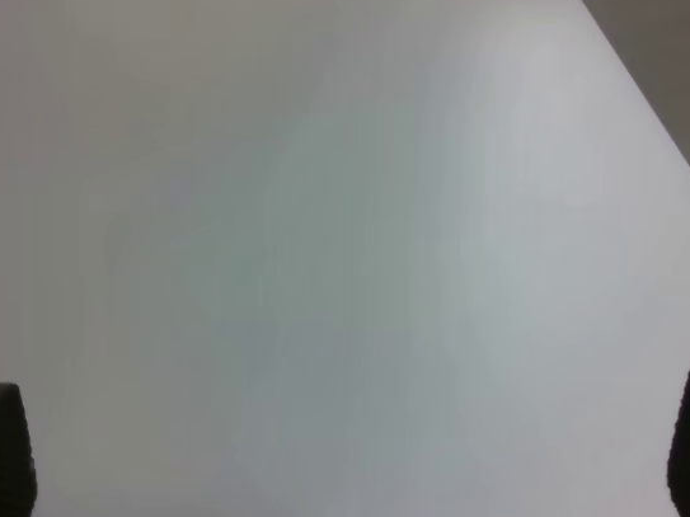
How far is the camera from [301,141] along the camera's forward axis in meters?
0.510

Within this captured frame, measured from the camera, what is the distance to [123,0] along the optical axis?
61.2 cm

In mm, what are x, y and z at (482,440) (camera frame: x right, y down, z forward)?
(66, 87, 375)

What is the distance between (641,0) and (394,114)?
47.2 cm

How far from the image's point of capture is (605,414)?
1.257 ft

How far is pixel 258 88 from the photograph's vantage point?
545 mm

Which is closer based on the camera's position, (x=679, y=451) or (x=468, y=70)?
(x=679, y=451)

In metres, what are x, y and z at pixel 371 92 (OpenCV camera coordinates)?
(0.019, -0.116, 0.541)

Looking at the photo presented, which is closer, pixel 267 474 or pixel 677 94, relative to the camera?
pixel 267 474

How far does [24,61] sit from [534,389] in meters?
0.425

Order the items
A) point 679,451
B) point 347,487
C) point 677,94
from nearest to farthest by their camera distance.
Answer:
point 679,451 < point 347,487 < point 677,94

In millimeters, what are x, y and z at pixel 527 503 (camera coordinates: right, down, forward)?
(83, 111, 355)

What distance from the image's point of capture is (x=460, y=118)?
524 mm

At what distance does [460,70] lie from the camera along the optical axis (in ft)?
1.823

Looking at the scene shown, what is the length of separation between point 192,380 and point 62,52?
305 millimetres

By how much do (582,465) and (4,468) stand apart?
30.9 cm

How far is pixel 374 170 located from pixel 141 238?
0.150 m

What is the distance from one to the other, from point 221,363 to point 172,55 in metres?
0.271

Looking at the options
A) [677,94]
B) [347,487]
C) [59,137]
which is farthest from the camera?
[677,94]

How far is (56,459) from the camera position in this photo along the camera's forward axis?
0.369 m

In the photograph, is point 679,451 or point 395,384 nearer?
point 679,451

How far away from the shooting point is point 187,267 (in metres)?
0.444

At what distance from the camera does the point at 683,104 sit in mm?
1025
